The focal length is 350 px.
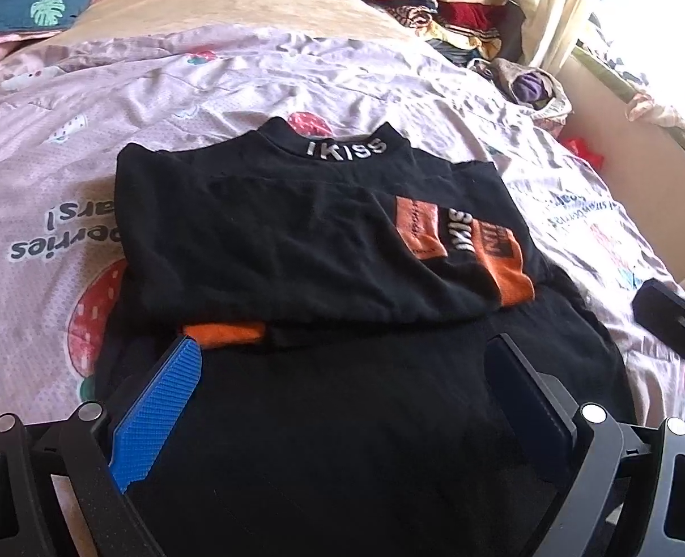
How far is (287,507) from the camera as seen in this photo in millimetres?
147

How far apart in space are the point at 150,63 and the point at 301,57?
0.25 metres

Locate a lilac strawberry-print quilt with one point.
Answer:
[1,222]

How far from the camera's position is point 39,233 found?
0.20 meters

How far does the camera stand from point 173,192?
0.23m

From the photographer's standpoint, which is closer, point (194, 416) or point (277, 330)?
point (194, 416)

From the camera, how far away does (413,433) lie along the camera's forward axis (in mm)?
182

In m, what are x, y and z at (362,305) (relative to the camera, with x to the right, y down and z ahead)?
(0.013, 0.017, 0.219)

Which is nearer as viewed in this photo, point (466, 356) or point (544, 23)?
point (466, 356)

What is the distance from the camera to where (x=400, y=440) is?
0.587ft

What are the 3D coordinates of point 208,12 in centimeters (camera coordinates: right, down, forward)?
(-35.5, -68.2, 66.5)

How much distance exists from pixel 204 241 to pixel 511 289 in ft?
0.80

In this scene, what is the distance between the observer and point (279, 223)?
0.25m

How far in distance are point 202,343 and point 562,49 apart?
2.02m

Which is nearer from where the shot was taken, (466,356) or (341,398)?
(341,398)

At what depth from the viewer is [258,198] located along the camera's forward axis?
10.15 inches

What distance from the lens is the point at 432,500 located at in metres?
0.17

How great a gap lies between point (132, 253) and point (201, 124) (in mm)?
197
